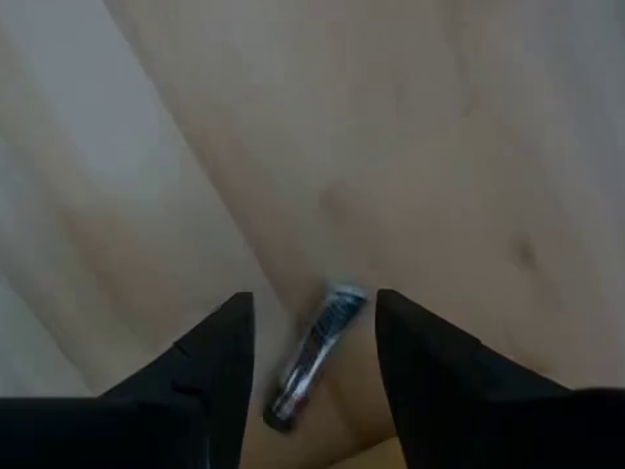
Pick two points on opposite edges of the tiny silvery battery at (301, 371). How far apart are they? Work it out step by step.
Physical span ≈ 4.7 cm
Endpoints: (271, 425), (351, 285)
Apparent span = √((351 - 271)² + (425 - 285)²) = 161 px
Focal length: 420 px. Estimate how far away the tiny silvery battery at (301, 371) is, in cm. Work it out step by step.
Distance = focal length × physical span / apparent span = 420 × 4.7 / 161 = 12.3 cm
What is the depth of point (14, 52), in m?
0.098
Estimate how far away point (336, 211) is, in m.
0.112
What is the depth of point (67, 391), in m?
0.116
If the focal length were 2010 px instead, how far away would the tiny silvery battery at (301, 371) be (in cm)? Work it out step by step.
Distance = focal length × physical span / apparent span = 2010 × 4.7 / 161 = 58.7 cm
